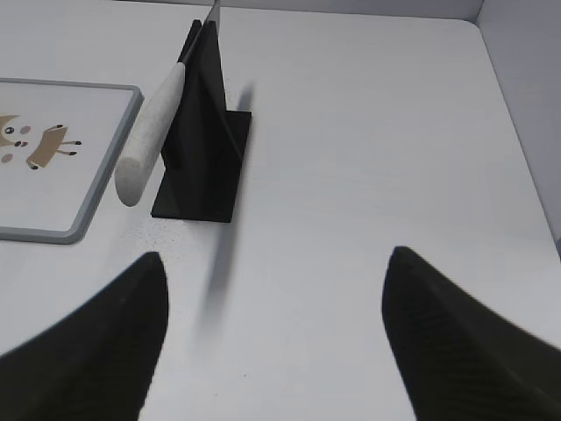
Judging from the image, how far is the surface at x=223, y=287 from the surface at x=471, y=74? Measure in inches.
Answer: Straight line: 15.9 in.
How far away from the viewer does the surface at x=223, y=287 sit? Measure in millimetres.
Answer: The camera is 366 mm from the surface at x=223, y=287.
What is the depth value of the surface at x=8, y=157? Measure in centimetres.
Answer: 44.9 cm, roughly.
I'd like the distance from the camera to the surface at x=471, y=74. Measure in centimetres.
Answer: About 53.8 cm from the camera.
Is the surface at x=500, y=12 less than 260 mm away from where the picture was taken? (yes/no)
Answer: no
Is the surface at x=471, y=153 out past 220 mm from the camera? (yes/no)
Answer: yes
